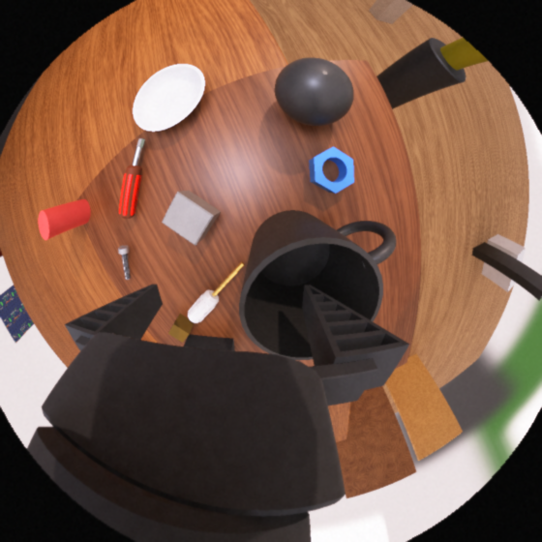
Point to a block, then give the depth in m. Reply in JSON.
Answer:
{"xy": [190, 216], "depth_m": 0.151}

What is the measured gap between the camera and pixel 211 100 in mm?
127

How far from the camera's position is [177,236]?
189 mm

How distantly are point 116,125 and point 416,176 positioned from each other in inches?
54.73

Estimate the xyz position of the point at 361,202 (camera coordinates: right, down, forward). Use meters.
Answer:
(0.098, -0.074, 0.178)

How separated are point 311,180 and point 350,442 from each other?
156.6 cm

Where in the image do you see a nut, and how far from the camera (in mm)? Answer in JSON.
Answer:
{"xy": [342, 166], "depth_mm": 153}

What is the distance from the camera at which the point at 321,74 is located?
7.4cm

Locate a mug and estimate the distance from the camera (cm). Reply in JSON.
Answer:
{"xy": [307, 267], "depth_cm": 20.5}

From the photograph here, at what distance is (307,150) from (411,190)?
13.8 centimetres

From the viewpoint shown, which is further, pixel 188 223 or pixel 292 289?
pixel 292 289

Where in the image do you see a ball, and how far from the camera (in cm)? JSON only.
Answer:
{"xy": [314, 91], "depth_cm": 8.5}

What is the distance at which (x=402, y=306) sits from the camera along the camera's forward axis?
242mm

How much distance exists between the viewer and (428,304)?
127.7 centimetres

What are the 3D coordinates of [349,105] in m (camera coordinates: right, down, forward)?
(0.062, -0.130, 0.098)

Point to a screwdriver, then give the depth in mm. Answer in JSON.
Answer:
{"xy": [209, 299], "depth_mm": 202}

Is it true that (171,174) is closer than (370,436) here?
Yes

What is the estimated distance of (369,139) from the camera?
14.7 cm

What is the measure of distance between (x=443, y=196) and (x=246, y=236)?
1.534 m

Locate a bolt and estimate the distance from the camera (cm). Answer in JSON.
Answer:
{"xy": [125, 256], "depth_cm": 18.6}

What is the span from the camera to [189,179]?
0.163 m

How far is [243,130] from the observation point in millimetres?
145

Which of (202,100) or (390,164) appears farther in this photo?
(390,164)
